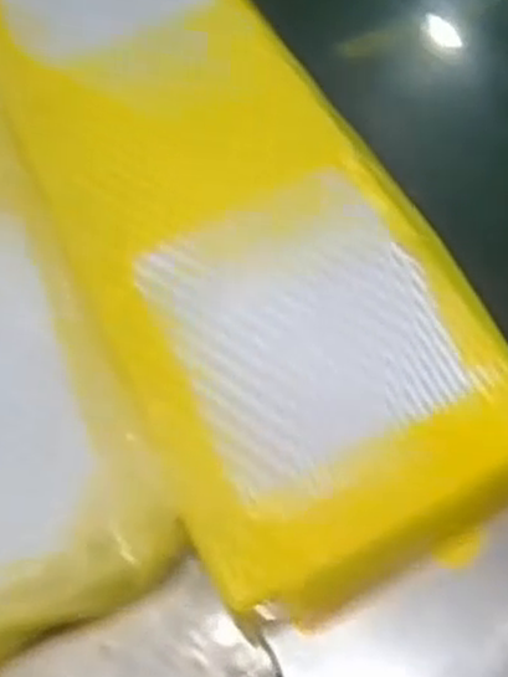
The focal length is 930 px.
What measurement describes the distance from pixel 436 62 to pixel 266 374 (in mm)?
440

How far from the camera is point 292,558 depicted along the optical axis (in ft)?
2.085

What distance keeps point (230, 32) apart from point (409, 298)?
35.2 cm

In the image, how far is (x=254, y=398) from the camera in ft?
2.361

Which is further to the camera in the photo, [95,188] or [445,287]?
[95,188]

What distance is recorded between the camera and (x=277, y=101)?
87.4 centimetres

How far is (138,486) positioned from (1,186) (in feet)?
1.230

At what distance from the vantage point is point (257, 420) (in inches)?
27.98

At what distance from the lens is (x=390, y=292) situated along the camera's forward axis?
2.405 ft

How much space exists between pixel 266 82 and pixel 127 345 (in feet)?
0.994

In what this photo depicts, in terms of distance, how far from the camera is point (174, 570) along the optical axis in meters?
0.707

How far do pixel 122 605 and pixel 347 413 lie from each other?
0.690ft

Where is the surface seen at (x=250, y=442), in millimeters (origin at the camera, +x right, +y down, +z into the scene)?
(-2, 77, 702)

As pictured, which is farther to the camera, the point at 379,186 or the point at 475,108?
the point at 475,108

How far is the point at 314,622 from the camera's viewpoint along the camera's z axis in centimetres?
64.8

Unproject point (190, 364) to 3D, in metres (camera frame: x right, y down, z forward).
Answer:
(-0.049, 0.020, 0.741)

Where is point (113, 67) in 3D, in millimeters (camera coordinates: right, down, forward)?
(-132, -254, 866)

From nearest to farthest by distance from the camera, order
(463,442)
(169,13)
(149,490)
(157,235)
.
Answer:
(463,442), (149,490), (157,235), (169,13)

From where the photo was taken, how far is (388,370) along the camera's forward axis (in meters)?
0.702

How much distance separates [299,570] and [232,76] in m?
0.479

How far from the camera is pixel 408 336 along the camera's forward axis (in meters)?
0.708

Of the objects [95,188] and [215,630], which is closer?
[215,630]

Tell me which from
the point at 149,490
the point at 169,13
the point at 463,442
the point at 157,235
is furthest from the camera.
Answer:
the point at 169,13
